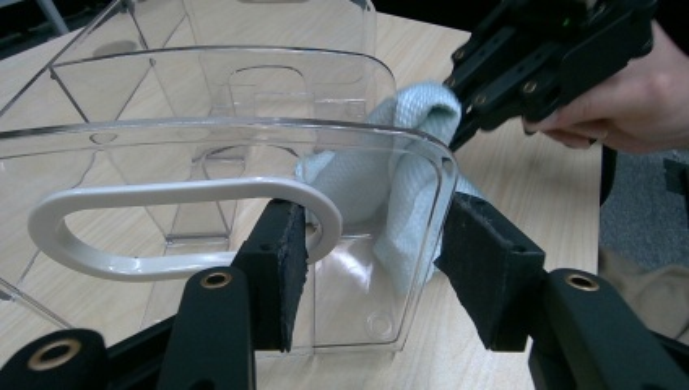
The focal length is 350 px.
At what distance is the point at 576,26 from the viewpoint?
0.526 ft

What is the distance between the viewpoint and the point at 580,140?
220 millimetres

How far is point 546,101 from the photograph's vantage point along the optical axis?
6.57 inches

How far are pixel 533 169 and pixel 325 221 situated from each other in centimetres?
24.7

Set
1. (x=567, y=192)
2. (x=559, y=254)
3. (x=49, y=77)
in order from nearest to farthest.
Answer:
(x=49, y=77) → (x=559, y=254) → (x=567, y=192)

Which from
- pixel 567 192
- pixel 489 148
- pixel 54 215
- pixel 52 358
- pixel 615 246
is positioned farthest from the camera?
pixel 615 246

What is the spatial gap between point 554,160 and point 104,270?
0.318 metres

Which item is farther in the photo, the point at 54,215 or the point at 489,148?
the point at 489,148

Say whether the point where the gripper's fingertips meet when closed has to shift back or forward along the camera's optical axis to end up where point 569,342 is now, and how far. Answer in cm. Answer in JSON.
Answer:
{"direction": "back", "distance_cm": 5.5}

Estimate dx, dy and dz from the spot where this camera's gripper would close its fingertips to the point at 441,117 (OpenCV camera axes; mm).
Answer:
(33, -42, 43)

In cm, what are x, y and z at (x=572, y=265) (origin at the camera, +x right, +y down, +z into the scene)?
(14.9, 4.6, 22.8)

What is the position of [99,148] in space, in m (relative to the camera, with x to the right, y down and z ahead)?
(-0.058, -0.011, 0.083)

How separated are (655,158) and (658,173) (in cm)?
8.3

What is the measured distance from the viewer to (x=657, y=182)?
121.0cm

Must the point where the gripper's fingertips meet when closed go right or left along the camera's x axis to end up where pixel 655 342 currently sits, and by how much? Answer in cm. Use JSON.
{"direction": "right", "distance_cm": 3.8}

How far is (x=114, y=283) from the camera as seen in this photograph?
21.6 centimetres

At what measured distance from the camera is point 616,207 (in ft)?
3.729

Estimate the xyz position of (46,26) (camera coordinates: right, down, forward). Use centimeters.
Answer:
(-161.9, -91.5, 190.2)

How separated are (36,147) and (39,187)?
14mm

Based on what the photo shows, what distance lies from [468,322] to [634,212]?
126.0cm

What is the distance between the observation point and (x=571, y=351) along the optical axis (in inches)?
2.26

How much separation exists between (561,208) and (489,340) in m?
0.225

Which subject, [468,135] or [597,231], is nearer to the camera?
[468,135]

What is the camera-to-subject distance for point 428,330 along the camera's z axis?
200 millimetres

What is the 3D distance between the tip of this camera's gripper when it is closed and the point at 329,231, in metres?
0.017

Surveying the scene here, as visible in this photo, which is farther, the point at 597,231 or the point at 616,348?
the point at 597,231

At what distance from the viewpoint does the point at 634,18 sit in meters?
0.156
